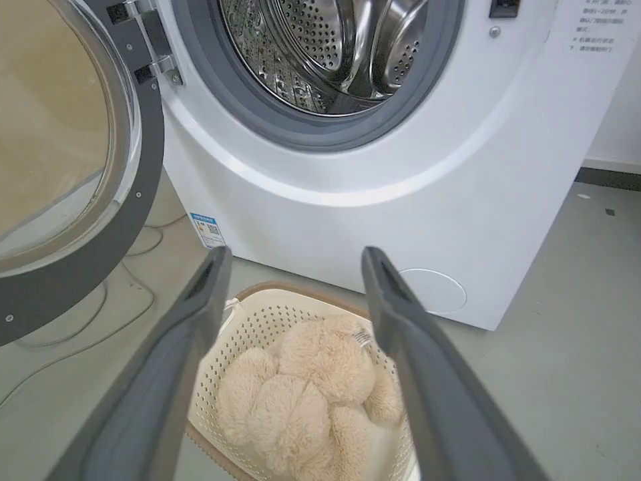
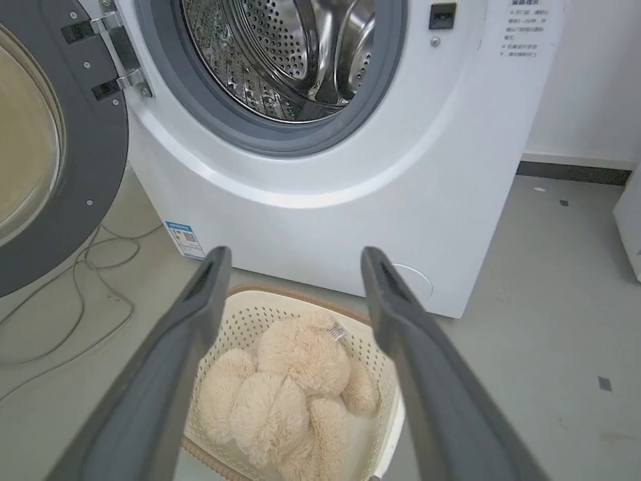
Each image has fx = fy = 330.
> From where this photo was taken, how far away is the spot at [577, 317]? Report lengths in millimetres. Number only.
609
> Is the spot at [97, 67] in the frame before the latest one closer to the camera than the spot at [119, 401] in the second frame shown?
no
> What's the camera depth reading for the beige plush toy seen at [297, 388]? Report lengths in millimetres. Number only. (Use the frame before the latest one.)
420
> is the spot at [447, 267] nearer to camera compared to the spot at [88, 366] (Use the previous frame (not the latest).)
yes
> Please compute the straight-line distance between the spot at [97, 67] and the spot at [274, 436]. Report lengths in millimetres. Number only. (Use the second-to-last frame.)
490
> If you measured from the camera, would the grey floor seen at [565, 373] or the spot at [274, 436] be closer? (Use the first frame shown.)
spot at [274, 436]
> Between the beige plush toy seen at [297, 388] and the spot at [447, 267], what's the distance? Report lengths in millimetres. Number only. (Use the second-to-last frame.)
271
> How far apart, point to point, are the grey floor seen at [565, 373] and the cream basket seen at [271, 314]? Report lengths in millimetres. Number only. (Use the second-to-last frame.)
467
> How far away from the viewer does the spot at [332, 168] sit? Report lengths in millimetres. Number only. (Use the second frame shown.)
469
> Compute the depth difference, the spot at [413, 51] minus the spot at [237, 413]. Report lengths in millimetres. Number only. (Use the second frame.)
-78
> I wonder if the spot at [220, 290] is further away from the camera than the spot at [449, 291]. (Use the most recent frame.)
no
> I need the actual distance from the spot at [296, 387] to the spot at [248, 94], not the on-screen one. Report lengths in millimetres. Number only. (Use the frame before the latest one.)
413
